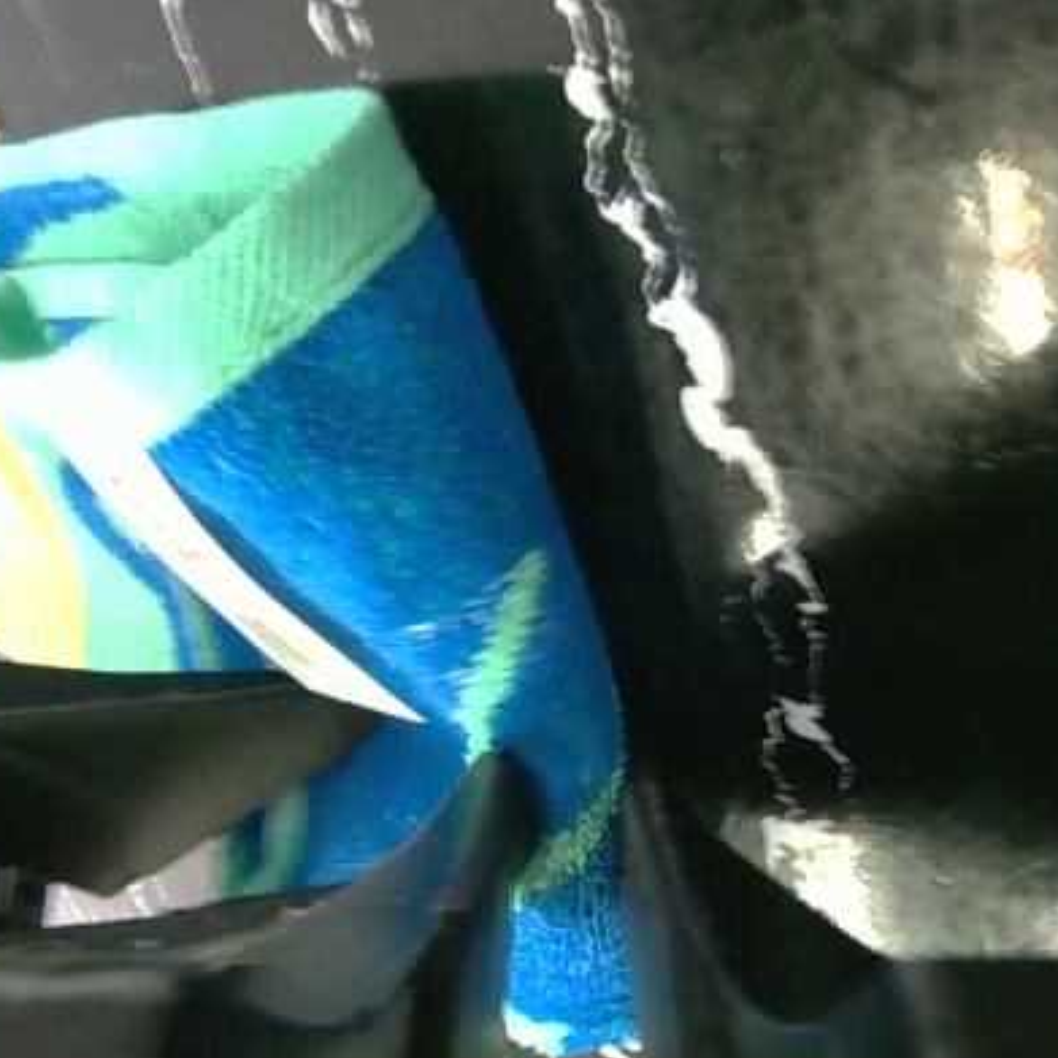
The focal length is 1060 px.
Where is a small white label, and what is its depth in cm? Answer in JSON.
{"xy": [131, 488], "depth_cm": 11.2}
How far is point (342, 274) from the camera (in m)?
0.102
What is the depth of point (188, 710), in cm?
17.2
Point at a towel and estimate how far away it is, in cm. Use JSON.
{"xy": [144, 393], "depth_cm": 10.3}
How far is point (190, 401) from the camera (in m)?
0.103
